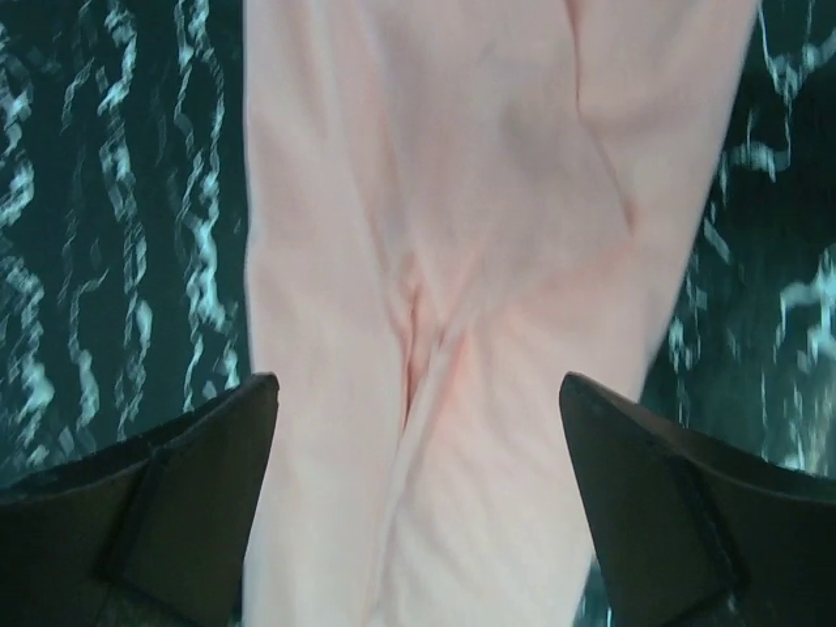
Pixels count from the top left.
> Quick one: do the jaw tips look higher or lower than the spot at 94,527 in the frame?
Higher
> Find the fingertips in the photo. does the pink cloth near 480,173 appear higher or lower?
Higher
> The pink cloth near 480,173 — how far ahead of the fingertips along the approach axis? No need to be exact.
125 mm
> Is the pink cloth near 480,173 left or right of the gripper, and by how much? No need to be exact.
Right: 29 mm
